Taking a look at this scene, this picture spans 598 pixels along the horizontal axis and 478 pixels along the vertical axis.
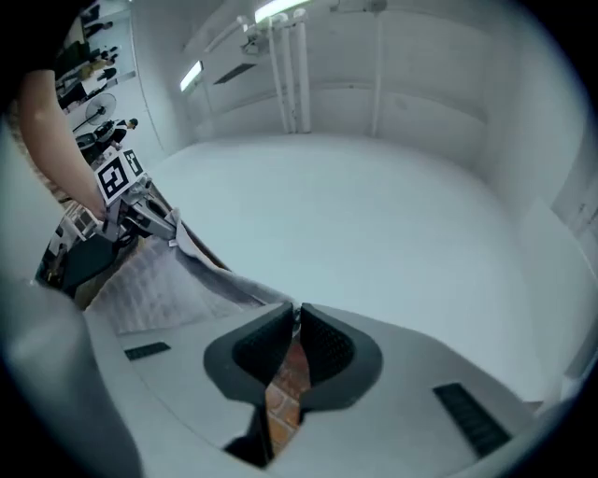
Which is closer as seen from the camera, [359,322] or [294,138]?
[359,322]

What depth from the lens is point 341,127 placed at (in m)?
1.25

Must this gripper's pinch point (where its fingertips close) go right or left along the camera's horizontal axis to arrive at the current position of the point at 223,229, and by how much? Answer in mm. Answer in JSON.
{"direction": "left", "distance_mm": 203}

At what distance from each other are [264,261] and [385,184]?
48.9 cm

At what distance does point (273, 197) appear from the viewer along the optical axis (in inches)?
17.49

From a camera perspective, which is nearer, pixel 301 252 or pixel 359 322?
pixel 359 322

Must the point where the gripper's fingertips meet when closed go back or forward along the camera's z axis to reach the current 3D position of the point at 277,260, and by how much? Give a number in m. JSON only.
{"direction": "forward", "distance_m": 0.175}

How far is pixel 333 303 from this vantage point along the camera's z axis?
0.21m

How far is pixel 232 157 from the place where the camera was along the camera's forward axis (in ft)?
2.99

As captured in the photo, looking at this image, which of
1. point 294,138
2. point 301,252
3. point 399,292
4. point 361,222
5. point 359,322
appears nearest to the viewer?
point 359,322

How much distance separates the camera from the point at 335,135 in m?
1.12

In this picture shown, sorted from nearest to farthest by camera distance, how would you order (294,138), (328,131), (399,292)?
(399,292)
(294,138)
(328,131)

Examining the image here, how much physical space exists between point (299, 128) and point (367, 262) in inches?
63.63

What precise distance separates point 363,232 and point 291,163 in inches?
20.66

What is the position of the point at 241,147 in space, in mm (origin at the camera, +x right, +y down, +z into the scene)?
(-547, -849, 1144)

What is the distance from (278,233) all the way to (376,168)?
546 millimetres

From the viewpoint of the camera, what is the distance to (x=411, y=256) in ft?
0.83

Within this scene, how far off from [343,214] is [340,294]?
21.2 cm

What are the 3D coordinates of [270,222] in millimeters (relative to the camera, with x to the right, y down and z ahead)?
(-75, -36, 361)

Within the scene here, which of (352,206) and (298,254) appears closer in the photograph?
(298,254)

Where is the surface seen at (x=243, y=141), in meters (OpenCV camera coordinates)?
(-0.641, -1.093, 1.370)

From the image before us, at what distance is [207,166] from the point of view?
0.86 m

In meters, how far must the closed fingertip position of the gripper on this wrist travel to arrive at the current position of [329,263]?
0.17

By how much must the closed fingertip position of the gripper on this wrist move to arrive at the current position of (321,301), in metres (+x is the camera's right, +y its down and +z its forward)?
(0.044, 0.053, 0.111)

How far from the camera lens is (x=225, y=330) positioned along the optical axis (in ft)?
0.20

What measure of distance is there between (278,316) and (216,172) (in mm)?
916

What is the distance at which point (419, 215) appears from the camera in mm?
332
